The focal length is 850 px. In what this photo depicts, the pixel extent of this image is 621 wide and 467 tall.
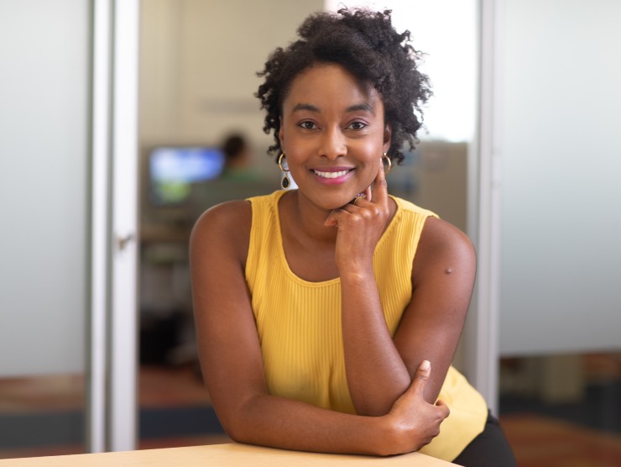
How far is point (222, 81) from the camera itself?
8.20 metres

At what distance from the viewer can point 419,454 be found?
1471 millimetres

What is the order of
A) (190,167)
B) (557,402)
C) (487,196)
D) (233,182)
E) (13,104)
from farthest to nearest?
(190,167) > (233,182) > (557,402) > (487,196) > (13,104)

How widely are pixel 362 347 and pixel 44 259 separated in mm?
1638

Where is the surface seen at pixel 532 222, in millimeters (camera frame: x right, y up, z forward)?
(902, 46, 3457)

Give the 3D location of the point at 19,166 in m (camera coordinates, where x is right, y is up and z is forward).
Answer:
(-0.98, 0.22, 2.86)

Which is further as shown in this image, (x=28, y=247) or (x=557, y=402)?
(x=557, y=402)

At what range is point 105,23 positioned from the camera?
9.57ft

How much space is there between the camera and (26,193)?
2875mm

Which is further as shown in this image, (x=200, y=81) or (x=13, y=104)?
(x=200, y=81)

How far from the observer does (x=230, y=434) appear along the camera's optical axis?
1.64 metres

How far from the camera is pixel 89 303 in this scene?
2.97 meters

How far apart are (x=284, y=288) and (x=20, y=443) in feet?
5.70

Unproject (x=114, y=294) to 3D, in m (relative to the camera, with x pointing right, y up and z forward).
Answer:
(-0.68, -0.21, 2.97)

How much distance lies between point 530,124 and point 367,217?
1945 millimetres

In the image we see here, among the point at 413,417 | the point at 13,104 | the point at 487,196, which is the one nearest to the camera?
the point at 413,417

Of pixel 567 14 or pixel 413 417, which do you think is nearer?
pixel 413 417

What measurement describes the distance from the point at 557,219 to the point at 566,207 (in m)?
0.06

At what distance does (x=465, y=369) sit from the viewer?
3477mm

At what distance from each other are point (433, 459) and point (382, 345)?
0.86 feet

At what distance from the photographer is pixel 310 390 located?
1776 mm

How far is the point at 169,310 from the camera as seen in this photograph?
6715mm

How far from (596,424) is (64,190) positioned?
2.63 m
